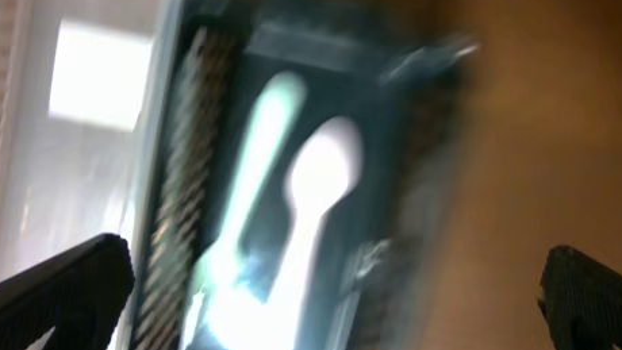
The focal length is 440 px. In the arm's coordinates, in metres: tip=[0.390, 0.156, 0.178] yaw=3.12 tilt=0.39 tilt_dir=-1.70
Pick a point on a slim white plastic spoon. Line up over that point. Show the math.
Slim white plastic spoon: at (326, 165)
Spot straight below the gripper: (321, 158)
Error right in the image ≈ 0.003 m
Error up in the image ≈ -0.004 m
Image right, in the arm's axes = (cos(yaw), sin(yaw)) = (cos(3.12), sin(3.12)) = (-1.000, 0.022)
Image up, in the arm's axes = (-sin(yaw), cos(yaw)) = (-0.022, -1.000)
Move = error right × image right + error up × image up = 0.003 × (-1.000, 0.022) + (-0.004) × (-0.022, -1.000) = (-0.003, 0.004) m
Goal = tip + move = (0.390, 0.156) + (-0.003, 0.004) = (0.387, 0.160) m
Distance to move = √((-0.003)² + 0.004²) = 0.005 m
Already lined up (within 0.02 m)? 0.005 < 0.02, so yes
